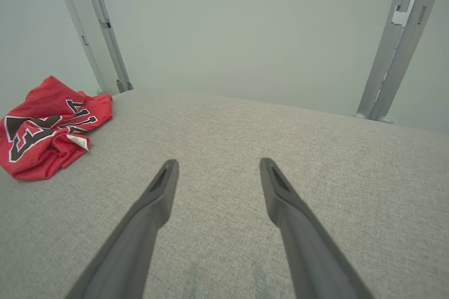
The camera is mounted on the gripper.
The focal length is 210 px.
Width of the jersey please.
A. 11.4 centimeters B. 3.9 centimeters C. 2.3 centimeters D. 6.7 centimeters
A
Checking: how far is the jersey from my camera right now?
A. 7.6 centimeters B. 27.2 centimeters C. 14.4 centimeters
B
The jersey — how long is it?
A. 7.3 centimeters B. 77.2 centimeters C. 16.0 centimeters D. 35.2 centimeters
C
